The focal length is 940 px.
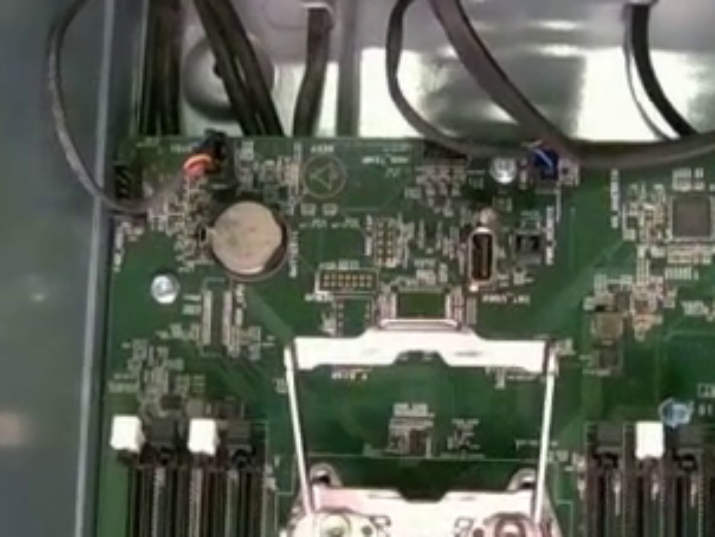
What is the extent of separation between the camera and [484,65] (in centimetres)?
20.7

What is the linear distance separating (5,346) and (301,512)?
0.089 metres

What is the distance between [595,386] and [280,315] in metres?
0.089

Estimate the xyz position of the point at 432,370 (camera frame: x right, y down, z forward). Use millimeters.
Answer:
(21, 28, 256)

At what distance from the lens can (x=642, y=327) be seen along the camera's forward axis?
25.2cm

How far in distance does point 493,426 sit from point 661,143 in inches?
3.51

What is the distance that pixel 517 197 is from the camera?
10.25 inches

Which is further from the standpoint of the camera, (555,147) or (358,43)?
(358,43)

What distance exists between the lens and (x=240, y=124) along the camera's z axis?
0.285 meters

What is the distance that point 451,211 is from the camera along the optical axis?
0.262 metres

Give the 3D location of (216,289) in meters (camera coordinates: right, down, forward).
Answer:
(-0.039, 0.006, 0.266)

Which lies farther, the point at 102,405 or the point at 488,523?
the point at 102,405

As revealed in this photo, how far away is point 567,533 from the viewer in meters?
0.246

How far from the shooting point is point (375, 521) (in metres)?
0.246

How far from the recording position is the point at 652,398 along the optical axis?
0.816 ft

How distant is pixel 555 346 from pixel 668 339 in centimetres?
3.1

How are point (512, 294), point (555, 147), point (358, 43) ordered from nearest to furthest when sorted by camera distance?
point (555, 147) < point (512, 294) < point (358, 43)
